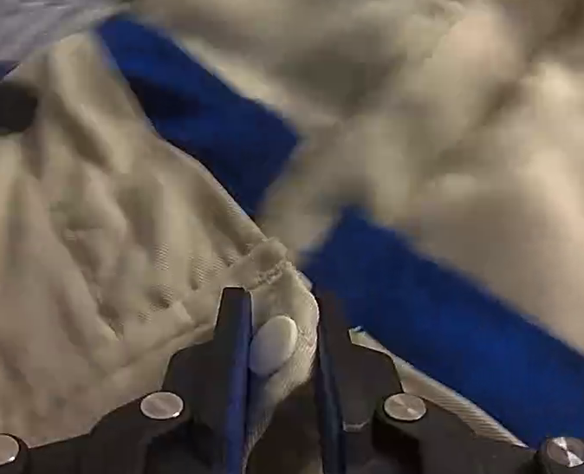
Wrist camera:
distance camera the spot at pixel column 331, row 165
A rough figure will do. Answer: 15 centimeters.
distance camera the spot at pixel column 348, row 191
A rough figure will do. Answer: 15 centimeters.
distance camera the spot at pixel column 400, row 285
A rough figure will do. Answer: 13 centimeters.
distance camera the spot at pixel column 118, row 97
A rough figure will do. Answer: 17 centimeters.
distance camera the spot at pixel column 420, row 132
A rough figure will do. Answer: 15 centimeters.
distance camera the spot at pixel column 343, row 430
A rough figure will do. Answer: 8 centimeters.
